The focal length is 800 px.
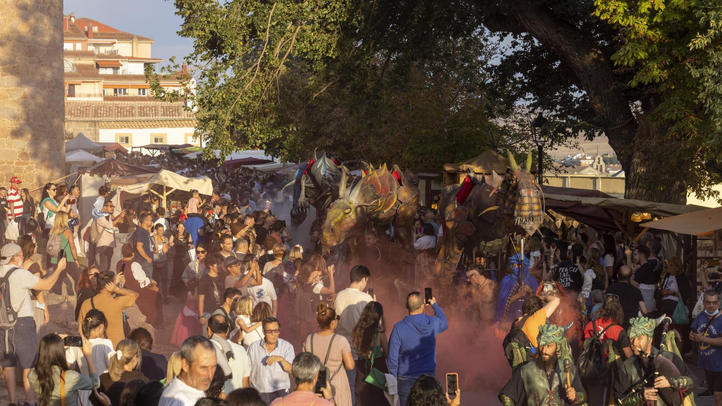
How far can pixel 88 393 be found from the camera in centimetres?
658

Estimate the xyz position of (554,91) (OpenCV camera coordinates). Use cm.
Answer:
(523, -300, 2152)

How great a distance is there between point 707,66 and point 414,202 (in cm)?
568

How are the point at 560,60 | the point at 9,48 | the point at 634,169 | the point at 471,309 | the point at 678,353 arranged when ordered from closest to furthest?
the point at 678,353, the point at 471,309, the point at 634,169, the point at 560,60, the point at 9,48

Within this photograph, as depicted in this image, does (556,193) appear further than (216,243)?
Yes

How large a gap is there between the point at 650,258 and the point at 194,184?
14663 mm

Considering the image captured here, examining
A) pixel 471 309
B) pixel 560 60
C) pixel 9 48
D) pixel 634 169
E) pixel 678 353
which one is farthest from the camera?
pixel 9 48

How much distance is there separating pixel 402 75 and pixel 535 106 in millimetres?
4150

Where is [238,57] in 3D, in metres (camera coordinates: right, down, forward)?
(-2.68, -3.19, 17.41)

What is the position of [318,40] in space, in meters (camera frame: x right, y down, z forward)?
(-0.96, -3.67, 17.95)

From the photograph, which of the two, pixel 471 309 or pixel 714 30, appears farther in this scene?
pixel 714 30

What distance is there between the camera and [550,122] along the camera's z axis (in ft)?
63.7

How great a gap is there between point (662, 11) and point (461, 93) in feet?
45.3

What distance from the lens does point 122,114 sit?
7875 cm

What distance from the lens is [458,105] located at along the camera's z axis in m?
28.5

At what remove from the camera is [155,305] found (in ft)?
39.3

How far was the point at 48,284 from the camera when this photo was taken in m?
8.75

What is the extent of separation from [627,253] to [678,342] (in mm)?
4964

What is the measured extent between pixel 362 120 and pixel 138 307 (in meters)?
9.59

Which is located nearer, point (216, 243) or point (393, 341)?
point (393, 341)

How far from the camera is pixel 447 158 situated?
2439 cm

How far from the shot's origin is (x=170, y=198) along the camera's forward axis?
2953 cm

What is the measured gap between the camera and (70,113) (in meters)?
75.7
